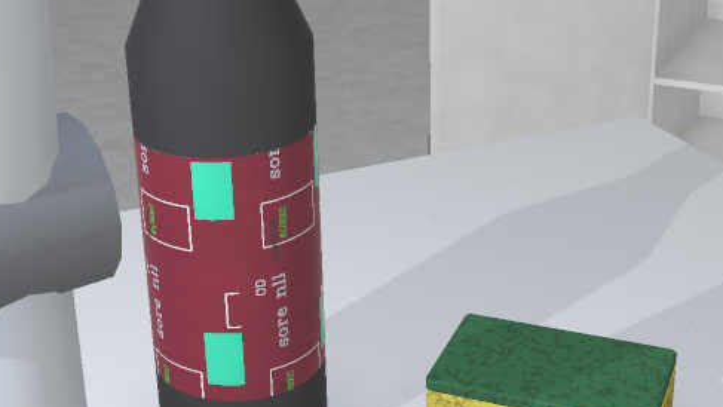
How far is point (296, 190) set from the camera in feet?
1.691

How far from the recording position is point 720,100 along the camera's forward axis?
2085mm

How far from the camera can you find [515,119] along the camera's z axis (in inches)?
65.37

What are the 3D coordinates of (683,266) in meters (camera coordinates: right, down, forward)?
(0.176, 0.034, 0.730)

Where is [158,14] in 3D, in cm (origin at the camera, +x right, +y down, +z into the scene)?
(-7.7, -7.2, 48.6)

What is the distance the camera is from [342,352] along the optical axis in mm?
651

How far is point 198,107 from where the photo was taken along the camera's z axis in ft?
1.593

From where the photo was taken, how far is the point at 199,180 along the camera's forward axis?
0.498 meters

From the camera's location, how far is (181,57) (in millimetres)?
480

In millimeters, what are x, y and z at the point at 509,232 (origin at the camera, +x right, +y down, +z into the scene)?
(87, 17, 772)

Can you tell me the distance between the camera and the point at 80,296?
0.708 metres

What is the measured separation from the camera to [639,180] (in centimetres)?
83.7
